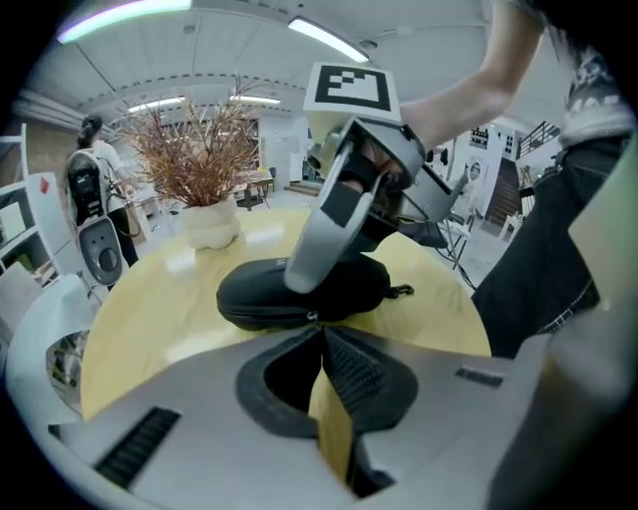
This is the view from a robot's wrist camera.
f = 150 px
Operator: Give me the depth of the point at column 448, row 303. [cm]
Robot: about 15.7cm
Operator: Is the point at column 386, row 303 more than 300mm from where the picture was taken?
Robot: no
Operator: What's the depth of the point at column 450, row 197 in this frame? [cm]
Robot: about 10.2cm
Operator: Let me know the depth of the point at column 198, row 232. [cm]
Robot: about 20.6cm
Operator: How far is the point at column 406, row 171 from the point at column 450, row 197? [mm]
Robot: about 62mm
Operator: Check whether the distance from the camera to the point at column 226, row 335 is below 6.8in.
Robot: yes
